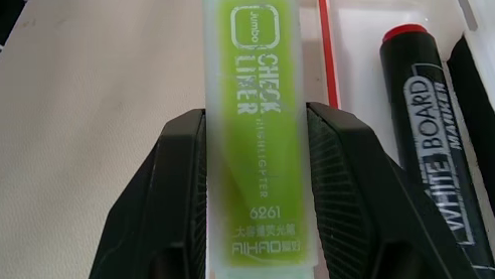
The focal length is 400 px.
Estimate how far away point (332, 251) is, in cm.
7.6
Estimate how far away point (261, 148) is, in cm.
8.8
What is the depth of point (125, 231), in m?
0.061
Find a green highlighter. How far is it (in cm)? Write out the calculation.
Position in the image: (263, 217)
Endpoints: (206, 81), (301, 74)
Apparent size = sqrt((301 - 206)^2 + (81 - 74)^2) = 95 px
Real size: about 2.2 cm
Depth = focal length * real size / apparent size = 400 * 2.2 / 95 = 9.3 cm
